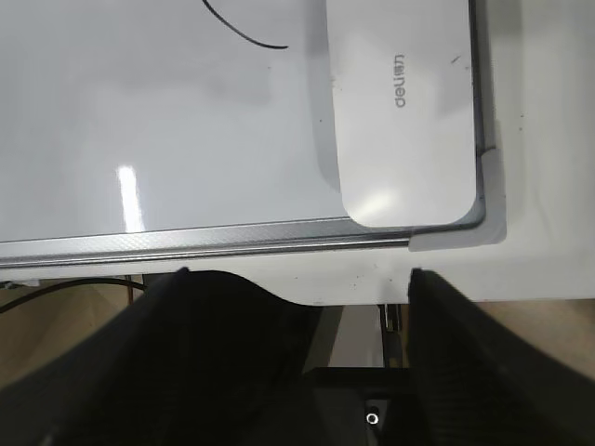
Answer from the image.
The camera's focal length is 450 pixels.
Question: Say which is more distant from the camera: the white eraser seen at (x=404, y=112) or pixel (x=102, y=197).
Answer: Probably pixel (x=102, y=197).

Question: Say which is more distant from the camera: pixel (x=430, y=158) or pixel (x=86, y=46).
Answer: Probably pixel (x=86, y=46).

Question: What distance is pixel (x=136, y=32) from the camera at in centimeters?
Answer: Maybe 25.8 cm.

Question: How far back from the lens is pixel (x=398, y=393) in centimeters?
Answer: The depth is 27.2 cm.

